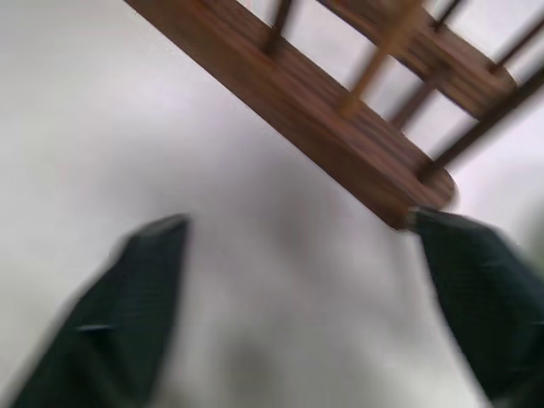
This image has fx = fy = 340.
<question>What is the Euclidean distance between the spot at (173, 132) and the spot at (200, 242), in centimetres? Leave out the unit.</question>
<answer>4.4</answer>
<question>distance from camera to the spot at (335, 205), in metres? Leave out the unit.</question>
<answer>0.124</answer>
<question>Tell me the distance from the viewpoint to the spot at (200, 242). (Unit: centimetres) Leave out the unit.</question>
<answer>10.1</answer>
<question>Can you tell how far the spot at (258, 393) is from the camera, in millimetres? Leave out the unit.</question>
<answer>85</answer>
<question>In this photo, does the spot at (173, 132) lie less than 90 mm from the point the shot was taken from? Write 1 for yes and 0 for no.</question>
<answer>0</answer>
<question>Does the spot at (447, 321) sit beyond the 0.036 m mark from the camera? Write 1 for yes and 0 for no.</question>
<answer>1</answer>
